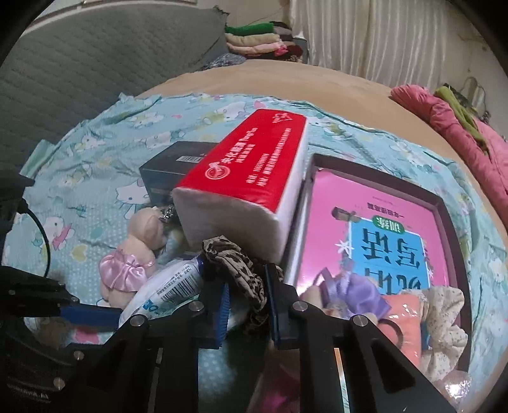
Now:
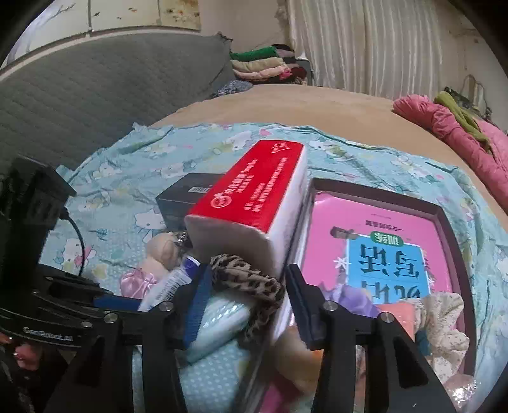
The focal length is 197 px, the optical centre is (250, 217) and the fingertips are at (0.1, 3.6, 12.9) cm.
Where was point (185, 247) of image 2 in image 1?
[171, 223]
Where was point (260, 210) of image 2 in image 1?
[266, 184]
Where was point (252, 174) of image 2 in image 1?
[253, 143]
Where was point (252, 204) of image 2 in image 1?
[256, 176]
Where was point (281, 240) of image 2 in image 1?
[287, 221]
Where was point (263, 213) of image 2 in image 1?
[269, 188]
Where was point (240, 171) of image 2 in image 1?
[238, 139]
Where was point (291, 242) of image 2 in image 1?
[292, 223]
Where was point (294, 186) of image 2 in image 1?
[300, 160]
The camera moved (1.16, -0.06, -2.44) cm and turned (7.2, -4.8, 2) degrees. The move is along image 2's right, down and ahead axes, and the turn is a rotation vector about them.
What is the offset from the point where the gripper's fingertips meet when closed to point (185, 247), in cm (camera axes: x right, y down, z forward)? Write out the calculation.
In image 1: (171, 223)
Lens distortion: small
With the camera's turn undone = (171, 223) rotated by (-7.2, 4.8, -2) degrees = (189, 250)
Parallax in x = 189 − 185 = 4 px, too small to triangulate
Estimated depth ≈ 20.4 cm
Right of the camera ≈ -7.1 cm
Down from the camera ≈ 3.2 cm
Offset = (right, down, depth) − fingertips = (-7.1, 3.2, 20.4) − (0.1, 3.6, 12.9) = (-7.2, -0.4, 7.5) cm
Is that point where the fingertips would close? no
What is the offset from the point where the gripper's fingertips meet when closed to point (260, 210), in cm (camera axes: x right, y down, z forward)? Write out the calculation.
In image 1: (266, 184)
Lens distortion: small
With the camera's turn undone = (266, 184) rotated by (-7.2, 4.8, -2) degrees = (282, 208)
Parallax in x = 282 − 260 = 22 px
Pixels from centre = 282 − 250 = 32 px
Depth = (focal length × move right − pixels from centre × move ahead) ÷ parallax = (197 × 1.16 − 32 × (-2.44)) ÷ 22 = (228.52 − (-78.08)) ÷ 22 = 306.6 ÷ 22 = 13.9 cm
Right of the camera = (x − centre x) × depth ÷ focal length = (260 − 250) × 13.9 ÷ 197 = 0.7 cm
Down from the camera = (y − centre y) × depth ÷ focal length = (210 − 217) × 13.9 ÷ 197 = -0.5 cm
Offset = (right, down, depth) − fingertips = (0.7, -0.5, 13.9) − (0.1, 3.6, 12.9) = (0.6, -4.1, 1.0) cm
Is that point where the fingertips would close? no
